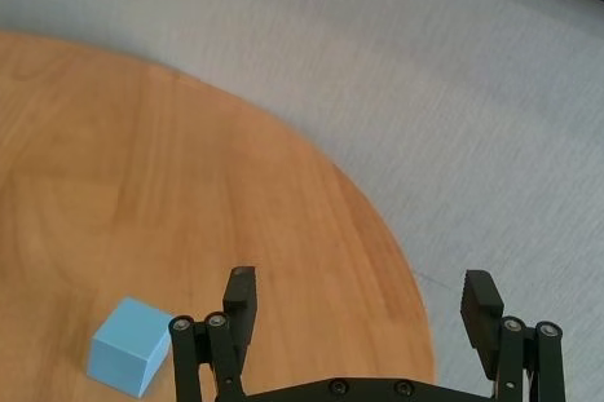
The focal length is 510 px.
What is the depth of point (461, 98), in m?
0.519
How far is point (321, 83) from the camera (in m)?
0.554
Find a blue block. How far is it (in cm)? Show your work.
Position in the image: (131, 344)
Edges: (97, 331), (162, 361)
Size in pixels = √((162 - 97)² + (361 - 331)²) = 72 px
True size ≈ 3.5 cm
Distance = focal length × true size / size in pixels = 510 × 3.5 / 72 = 24.8 cm
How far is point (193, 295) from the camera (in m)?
0.322
